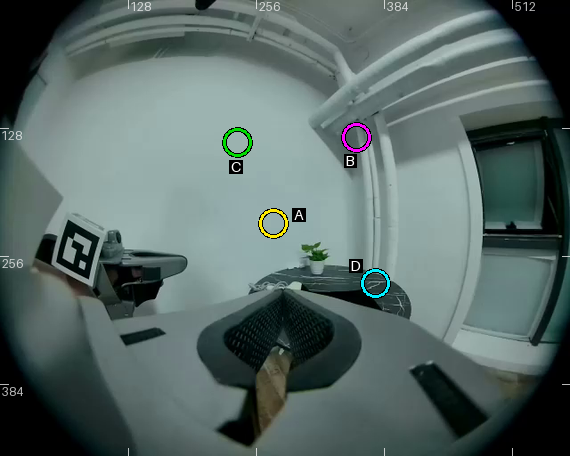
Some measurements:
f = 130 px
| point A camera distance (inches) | 37 |
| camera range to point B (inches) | 47 |
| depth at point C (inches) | 32 |
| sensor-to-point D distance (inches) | 25 |
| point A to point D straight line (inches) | 29 |
